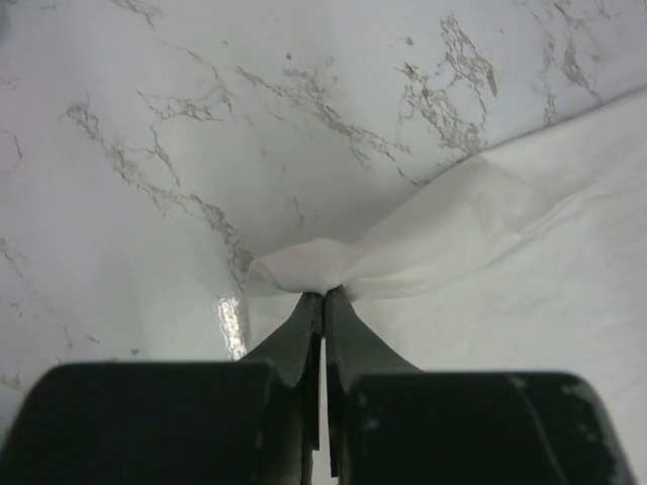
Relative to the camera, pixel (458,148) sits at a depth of 258 millimetres.
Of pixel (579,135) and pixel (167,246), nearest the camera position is pixel (167,246).
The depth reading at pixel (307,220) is 242 millimetres.
